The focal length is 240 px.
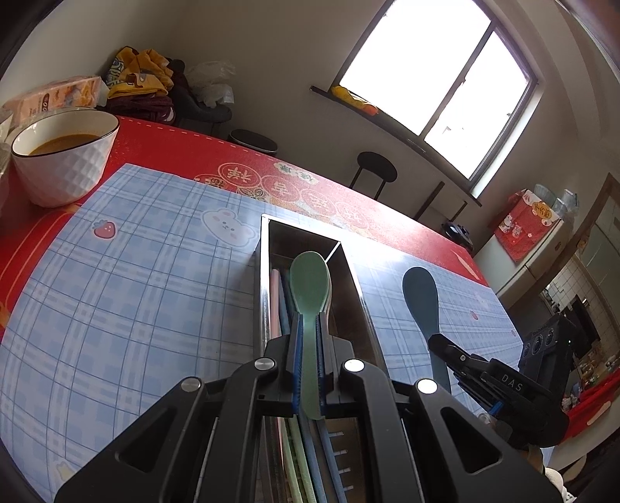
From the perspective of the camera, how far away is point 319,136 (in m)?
1.11

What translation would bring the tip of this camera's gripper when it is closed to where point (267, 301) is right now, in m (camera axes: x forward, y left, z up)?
(0.026, 0.027, 0.005)

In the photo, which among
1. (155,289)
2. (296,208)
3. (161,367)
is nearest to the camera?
(161,367)

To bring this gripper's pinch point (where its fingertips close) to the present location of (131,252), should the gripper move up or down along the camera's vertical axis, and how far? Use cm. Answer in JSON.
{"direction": "up", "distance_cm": 3.9}

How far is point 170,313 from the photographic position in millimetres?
153

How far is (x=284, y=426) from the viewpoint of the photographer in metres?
0.13

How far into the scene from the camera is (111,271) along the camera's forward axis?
14.4 cm

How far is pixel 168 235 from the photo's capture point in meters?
0.20

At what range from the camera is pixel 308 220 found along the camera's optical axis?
34.7 centimetres

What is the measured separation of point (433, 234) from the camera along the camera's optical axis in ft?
2.16

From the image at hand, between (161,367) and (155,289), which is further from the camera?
(155,289)

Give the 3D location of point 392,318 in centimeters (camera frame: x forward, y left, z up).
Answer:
(27.2, -10.2, -7.4)

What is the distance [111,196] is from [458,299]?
59.9 cm

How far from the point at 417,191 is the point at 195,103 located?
53.44 inches

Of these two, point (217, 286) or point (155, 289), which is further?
point (217, 286)

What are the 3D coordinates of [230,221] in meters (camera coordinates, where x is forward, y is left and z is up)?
(0.261, 0.088, 0.041)

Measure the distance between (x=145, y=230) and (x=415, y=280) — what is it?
0.901 feet

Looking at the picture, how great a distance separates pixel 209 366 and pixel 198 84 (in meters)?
0.97

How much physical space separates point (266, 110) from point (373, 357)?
1150mm

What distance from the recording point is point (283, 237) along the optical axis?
24.2cm

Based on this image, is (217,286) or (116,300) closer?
(116,300)

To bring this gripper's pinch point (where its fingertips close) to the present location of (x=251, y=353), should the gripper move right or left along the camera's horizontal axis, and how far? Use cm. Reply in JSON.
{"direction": "left", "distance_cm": 4.2}

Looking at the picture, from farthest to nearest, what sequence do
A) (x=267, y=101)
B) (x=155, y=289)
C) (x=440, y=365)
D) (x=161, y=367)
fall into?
1. (x=267, y=101)
2. (x=440, y=365)
3. (x=155, y=289)
4. (x=161, y=367)

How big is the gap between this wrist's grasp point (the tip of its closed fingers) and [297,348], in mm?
42

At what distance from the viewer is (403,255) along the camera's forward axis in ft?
1.39

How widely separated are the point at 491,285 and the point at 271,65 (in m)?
2.10

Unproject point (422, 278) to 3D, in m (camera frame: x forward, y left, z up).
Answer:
(0.226, -0.117, -0.021)
